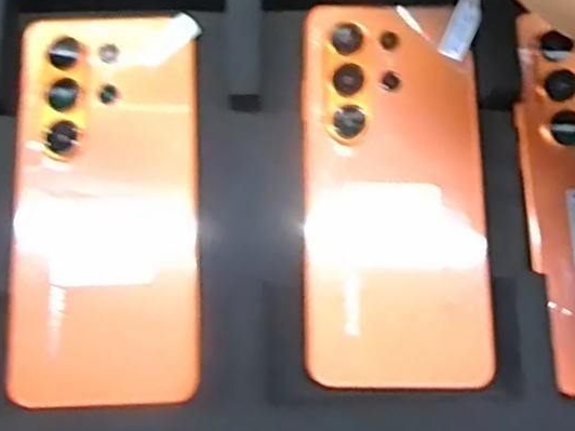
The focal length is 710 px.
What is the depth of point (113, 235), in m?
0.304
